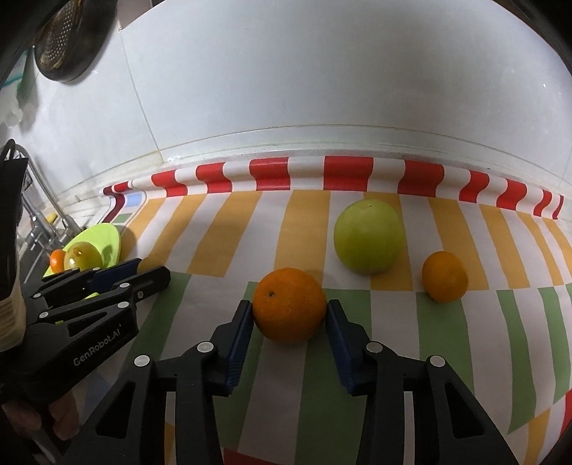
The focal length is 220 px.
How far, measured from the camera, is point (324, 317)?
111 millimetres

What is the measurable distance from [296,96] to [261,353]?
20.6 centimetres

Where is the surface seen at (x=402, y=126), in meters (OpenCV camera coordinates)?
(0.107, -0.113, 0.166)

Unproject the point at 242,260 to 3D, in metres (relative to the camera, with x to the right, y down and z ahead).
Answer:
(-0.037, 0.011, 0.169)

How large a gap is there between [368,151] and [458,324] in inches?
6.35

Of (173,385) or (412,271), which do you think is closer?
(173,385)

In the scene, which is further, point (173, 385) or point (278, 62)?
point (278, 62)

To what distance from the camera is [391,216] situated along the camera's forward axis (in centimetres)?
12.4

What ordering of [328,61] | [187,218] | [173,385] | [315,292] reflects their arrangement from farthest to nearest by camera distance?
1. [187,218]
2. [328,61]
3. [315,292]
4. [173,385]

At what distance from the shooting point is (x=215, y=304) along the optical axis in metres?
0.15

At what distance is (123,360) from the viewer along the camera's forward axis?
117mm

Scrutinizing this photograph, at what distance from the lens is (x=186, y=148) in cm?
22.4

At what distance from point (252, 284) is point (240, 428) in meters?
0.10

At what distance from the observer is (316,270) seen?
15.4 centimetres

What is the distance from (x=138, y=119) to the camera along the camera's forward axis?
0.19m

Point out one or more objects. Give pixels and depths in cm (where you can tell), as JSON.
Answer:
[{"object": "strainer", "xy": [68, 40]}, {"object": "small mandarin", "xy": [444, 280], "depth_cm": 10.9}, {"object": "green apple", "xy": [367, 236], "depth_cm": 12.5}, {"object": "large orange", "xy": [290, 304], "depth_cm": 10.2}]

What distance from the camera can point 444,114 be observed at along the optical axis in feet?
0.47

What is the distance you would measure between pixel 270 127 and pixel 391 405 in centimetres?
22.7
